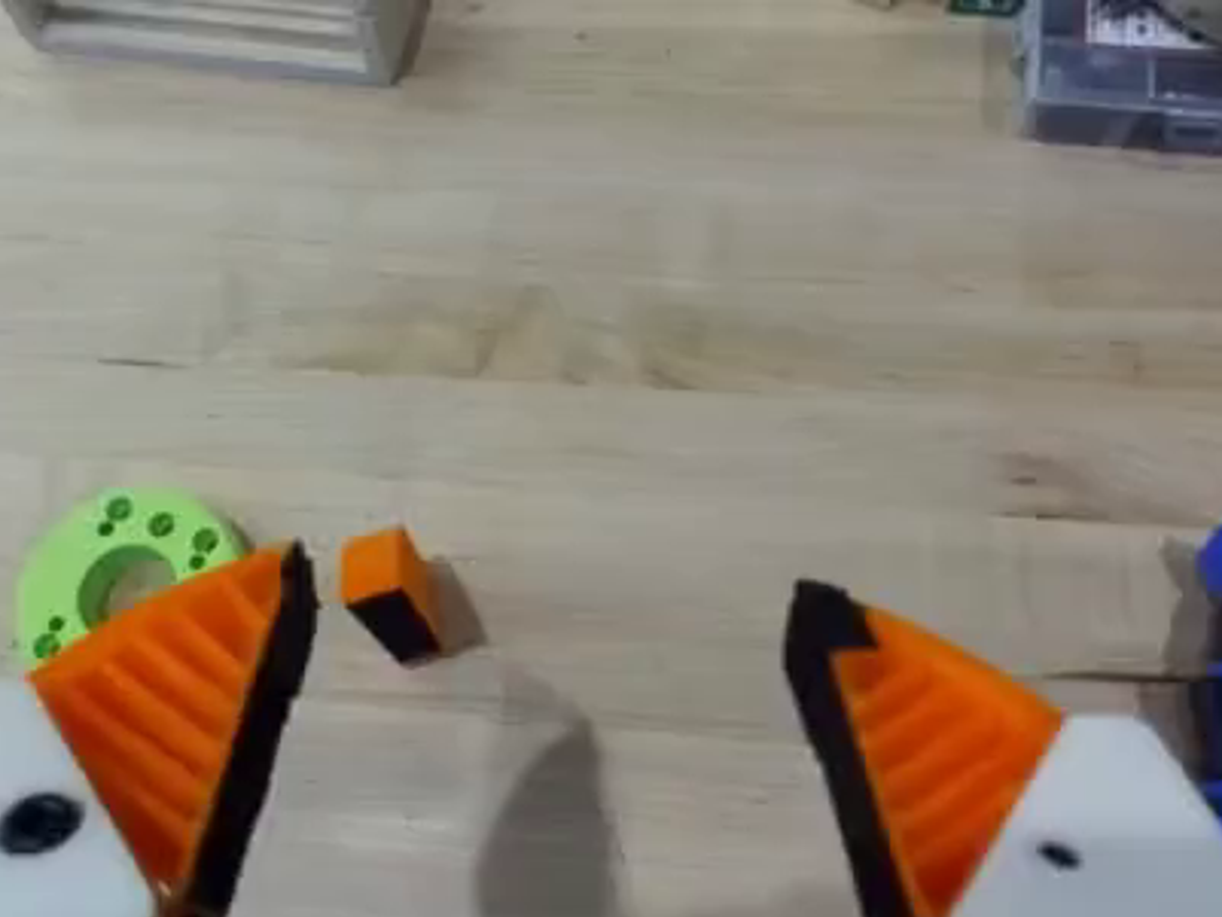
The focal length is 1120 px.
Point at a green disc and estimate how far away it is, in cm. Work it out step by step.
Position in the image: (141, 531)
Endpoints: (16, 607), (204, 507)
Apparent size = √((204 - 16)² + (607 - 507)²) = 213 px
Physical size ≈ 7.9 cm
Distance = focal length × physical size / apparent size = 1120 × 7.9 / 213 = 41.5 cm
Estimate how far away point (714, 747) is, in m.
0.397
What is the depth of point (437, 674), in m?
0.415
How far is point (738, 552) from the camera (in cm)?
42.1
